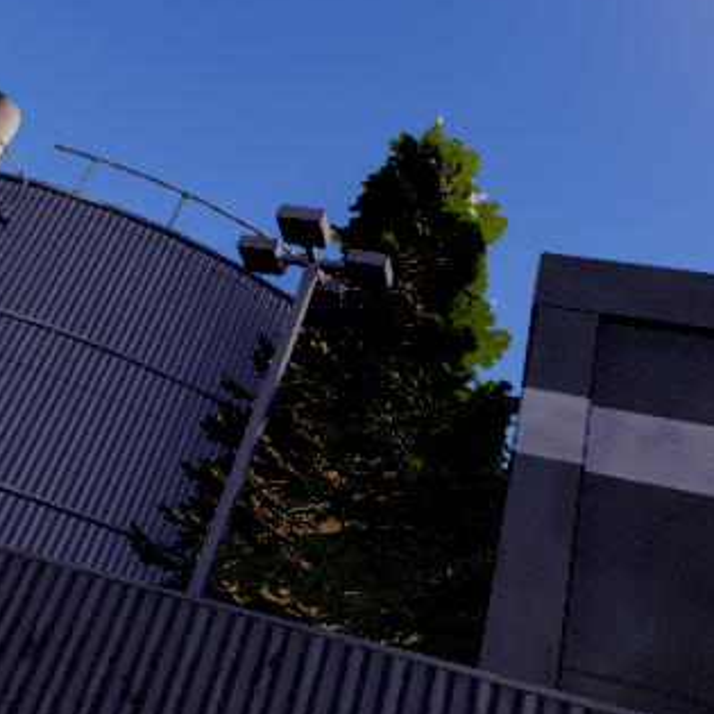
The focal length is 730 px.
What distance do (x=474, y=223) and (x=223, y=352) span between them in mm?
6039

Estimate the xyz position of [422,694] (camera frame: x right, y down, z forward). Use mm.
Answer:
(418, 2139, 4713)

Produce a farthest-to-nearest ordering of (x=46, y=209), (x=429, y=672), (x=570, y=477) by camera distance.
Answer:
(x=46, y=209) → (x=570, y=477) → (x=429, y=672)

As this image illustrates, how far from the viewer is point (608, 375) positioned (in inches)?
421

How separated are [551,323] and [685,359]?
6.51ft

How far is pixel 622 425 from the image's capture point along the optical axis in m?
10.3

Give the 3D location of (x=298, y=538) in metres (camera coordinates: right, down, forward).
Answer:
(-0.93, 2.83, 11.58)

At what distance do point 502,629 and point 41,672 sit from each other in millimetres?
5662

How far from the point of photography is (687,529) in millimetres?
9496

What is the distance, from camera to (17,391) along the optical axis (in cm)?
1362

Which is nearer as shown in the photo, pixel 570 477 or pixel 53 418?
pixel 570 477

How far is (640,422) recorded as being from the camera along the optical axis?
1028 cm

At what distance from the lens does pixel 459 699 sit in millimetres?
4672

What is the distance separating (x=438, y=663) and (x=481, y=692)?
0.31m

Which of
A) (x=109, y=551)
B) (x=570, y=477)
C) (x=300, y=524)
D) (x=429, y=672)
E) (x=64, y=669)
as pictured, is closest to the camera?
(x=429, y=672)

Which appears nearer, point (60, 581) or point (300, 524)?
point (60, 581)

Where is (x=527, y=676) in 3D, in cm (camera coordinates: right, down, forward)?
(201, 375, 872)

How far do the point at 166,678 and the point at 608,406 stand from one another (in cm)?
749

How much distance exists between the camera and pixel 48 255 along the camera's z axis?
14.9m

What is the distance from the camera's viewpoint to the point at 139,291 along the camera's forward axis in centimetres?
1511

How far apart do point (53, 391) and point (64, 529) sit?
259 cm

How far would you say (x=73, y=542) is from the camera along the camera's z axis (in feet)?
43.1
